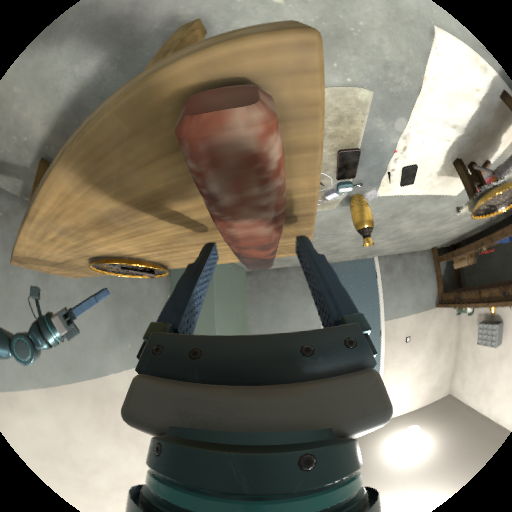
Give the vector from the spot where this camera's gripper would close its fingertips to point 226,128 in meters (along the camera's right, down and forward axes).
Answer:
(-0.008, -0.026, -0.127)

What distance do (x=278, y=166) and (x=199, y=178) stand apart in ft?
0.093

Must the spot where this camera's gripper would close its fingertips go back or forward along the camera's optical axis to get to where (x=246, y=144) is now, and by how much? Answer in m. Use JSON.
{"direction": "back", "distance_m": 0.121}

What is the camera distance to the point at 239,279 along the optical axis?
2.080 meters

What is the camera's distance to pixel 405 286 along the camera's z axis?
2002mm

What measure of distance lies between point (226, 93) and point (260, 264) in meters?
0.185

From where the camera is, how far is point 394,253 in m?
2.088

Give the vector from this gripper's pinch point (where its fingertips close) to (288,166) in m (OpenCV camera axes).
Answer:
(0.018, -0.041, -0.075)

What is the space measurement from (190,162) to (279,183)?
0.034 m

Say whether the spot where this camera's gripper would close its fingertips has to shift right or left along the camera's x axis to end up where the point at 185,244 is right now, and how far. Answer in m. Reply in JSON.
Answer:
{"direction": "left", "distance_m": 0.085}

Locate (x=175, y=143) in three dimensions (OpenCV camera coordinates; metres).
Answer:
(-0.037, -0.051, 0.069)

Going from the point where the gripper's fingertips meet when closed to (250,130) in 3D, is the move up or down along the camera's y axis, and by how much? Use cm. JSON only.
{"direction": "up", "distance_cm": 2.6}

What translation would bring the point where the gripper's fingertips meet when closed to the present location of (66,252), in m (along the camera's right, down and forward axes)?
(-0.309, 0.002, 0.025)

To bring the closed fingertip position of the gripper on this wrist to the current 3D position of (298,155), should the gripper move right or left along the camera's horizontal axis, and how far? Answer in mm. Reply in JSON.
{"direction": "right", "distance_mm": 21}

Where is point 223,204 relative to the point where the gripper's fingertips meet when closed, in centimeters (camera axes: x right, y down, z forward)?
(-1.4, -1.5, -8.9)

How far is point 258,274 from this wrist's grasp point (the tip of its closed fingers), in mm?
2405

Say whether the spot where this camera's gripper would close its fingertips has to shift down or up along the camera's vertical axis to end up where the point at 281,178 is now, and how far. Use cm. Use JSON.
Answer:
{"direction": "up", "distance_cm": 2.2}

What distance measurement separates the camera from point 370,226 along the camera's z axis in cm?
66.9

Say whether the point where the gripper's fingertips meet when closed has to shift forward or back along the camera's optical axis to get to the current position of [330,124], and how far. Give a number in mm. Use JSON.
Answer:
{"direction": "forward", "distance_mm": 205}

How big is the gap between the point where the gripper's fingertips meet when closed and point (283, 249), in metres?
0.104
